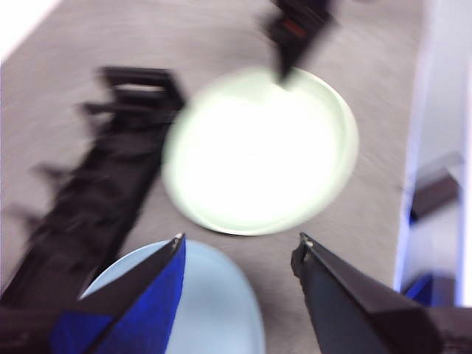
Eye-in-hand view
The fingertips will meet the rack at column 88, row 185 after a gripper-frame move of 19.5cm to the left, 8.8cm down and 28.3cm forward.
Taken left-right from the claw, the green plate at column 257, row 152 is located 2.0cm to the right.
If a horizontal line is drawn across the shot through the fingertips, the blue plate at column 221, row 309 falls below it.
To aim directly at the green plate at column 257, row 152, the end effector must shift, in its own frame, down.
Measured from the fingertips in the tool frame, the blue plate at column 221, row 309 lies 2.0cm to the left, 17.1cm down and 15.5cm forward.
